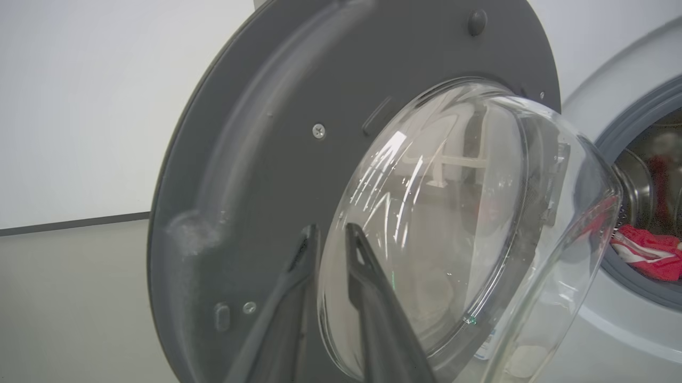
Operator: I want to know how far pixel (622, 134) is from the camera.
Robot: 0.322 m
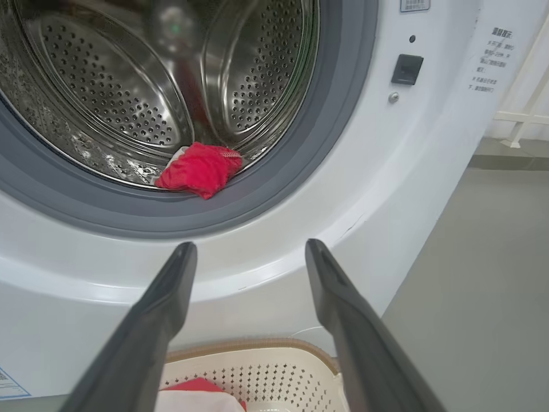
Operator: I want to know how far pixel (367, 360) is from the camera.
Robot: 0.062 m
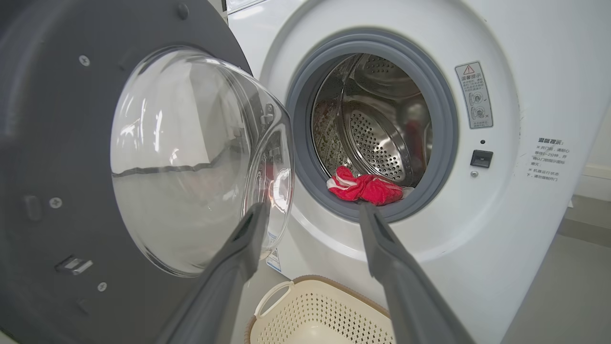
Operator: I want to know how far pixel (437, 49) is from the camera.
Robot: 0.287 m
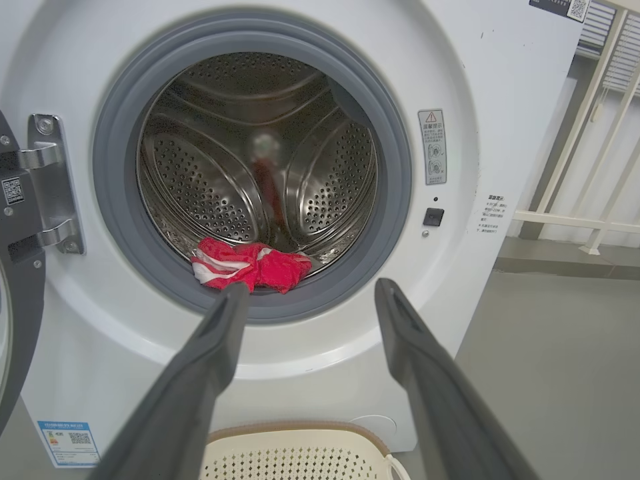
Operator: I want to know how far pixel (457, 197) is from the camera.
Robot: 0.376 m
